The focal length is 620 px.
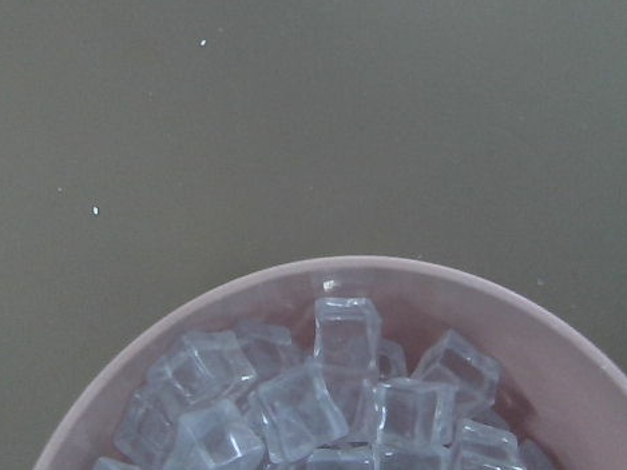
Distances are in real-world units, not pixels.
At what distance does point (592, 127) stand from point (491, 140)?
0.049 metres

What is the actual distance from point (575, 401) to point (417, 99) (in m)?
0.153

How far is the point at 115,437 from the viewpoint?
19.9 cm

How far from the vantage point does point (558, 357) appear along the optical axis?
0.631 ft

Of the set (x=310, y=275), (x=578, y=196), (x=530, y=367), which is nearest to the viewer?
(x=310, y=275)

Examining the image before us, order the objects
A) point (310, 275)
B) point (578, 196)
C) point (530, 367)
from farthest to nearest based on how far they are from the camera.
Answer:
point (578, 196)
point (530, 367)
point (310, 275)

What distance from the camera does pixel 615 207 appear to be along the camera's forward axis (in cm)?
28.6

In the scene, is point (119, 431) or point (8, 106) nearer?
point (119, 431)

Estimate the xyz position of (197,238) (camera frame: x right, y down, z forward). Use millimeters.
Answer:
(-53, 1, 282)

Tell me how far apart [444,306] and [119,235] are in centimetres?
15.3

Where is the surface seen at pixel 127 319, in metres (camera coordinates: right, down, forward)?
(-0.082, 0.037, 0.275)

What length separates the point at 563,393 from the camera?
205 millimetres

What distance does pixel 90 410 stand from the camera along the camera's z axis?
0.589 feet

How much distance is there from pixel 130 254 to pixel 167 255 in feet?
0.055

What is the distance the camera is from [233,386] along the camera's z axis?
0.198 metres

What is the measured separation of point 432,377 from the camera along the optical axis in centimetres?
21.5

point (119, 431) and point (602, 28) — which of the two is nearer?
point (119, 431)

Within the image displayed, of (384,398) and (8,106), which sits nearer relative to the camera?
(384,398)

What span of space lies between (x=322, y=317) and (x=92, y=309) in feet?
0.401

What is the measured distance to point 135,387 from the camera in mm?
194

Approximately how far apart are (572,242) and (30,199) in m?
0.248

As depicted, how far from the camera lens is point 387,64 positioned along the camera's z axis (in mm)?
297

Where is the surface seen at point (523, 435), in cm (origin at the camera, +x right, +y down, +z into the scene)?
(7.8, 7.5, 23.5)
